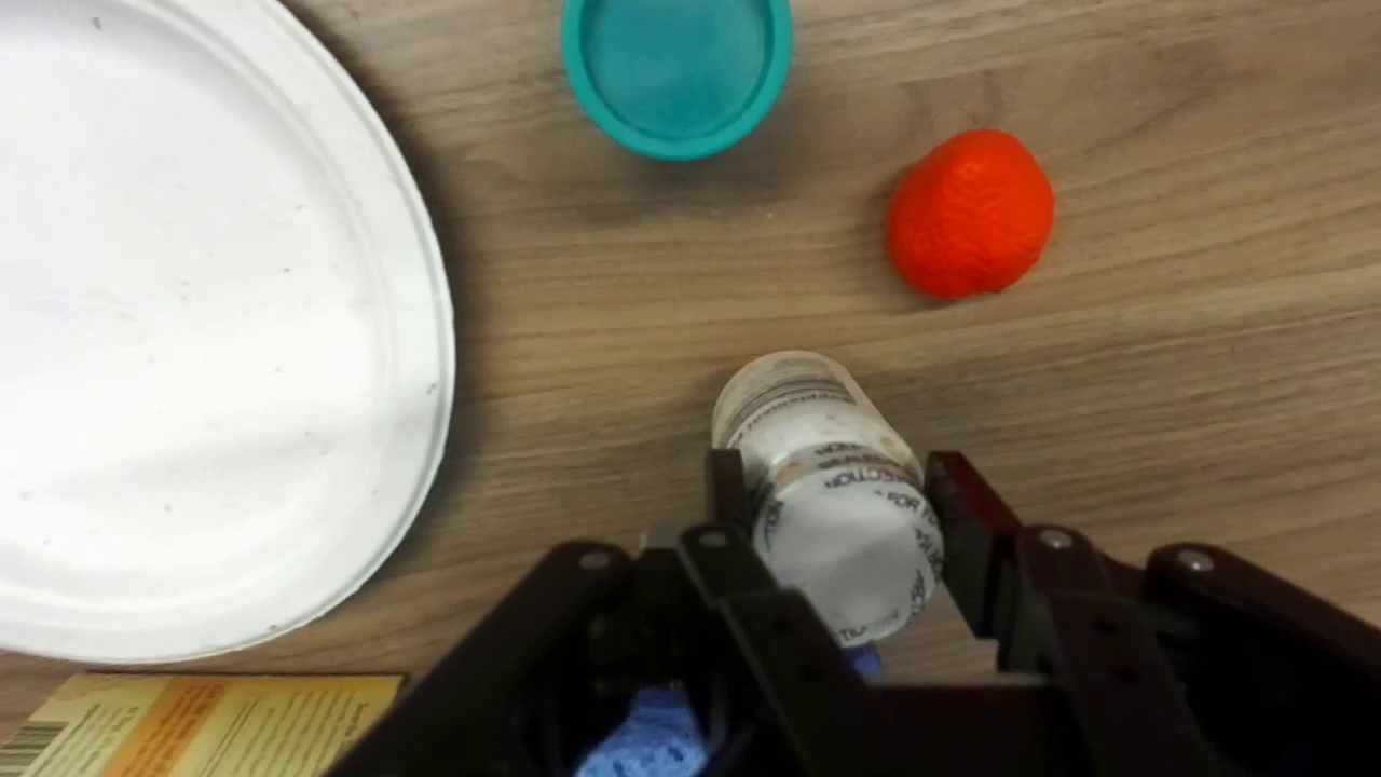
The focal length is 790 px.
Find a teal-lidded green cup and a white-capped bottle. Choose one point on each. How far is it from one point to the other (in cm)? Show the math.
Teal-lidded green cup: at (678, 63), depth ≈ 17.7 cm
White-capped bottle: at (846, 527), depth ≈ 15.4 cm
Difference in the image plane ≈ 10.6 cm
Depth difference = 17.7 - 15.4 = 2.3 cm
Total distance = √(difference in the image plane² + depth difference²) = √(10.6² + 2.3²) = 10.8 cm
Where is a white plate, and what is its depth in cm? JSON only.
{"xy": [228, 341], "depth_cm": 23.9}
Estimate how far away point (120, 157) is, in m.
0.221
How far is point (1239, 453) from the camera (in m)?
0.274
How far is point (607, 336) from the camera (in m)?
0.247
